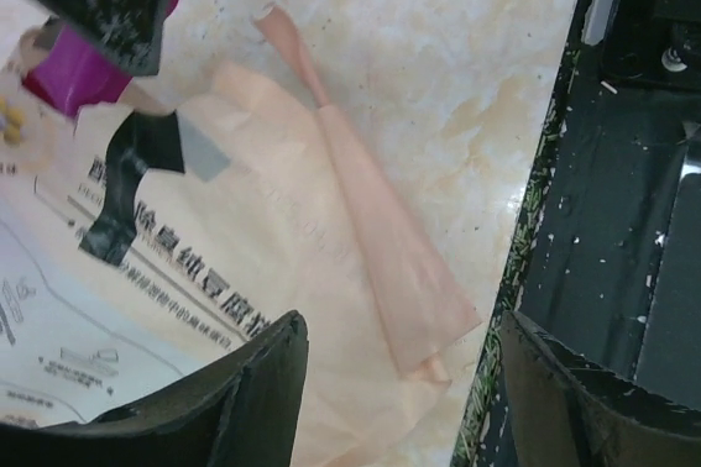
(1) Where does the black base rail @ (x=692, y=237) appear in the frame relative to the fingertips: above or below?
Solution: above
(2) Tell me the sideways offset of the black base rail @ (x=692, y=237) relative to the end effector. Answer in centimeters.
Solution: right 13.7 cm
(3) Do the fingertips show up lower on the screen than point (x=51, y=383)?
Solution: no
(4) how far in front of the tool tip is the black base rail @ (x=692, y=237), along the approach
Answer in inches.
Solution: about 3.0 in
